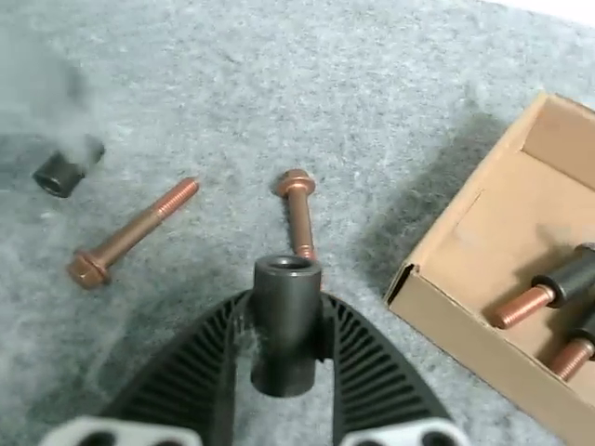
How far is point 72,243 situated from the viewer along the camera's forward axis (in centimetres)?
19.6

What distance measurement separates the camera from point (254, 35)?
0.308 meters

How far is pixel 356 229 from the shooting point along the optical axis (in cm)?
21.7

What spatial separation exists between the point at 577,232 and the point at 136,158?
24.4 cm

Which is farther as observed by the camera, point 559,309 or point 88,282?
point 559,309

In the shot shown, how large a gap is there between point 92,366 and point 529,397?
0.171 m

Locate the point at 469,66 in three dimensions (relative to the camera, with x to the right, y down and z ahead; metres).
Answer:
(0.120, -0.117, 0.313)

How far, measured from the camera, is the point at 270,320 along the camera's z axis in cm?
11.4

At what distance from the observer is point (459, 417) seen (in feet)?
0.555

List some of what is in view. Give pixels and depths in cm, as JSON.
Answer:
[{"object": "black sleeve", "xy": [286, 348], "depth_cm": 11.4}]

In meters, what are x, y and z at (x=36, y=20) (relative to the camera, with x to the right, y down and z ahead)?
(-0.191, -0.142, 0.293)

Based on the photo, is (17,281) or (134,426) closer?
(134,426)

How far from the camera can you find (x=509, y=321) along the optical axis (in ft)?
0.612

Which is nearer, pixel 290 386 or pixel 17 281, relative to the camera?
pixel 290 386

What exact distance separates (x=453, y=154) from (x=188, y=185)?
0.516 feet

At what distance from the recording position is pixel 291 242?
20.8 cm

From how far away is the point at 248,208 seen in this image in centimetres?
21.8

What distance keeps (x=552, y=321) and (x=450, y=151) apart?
0.112m
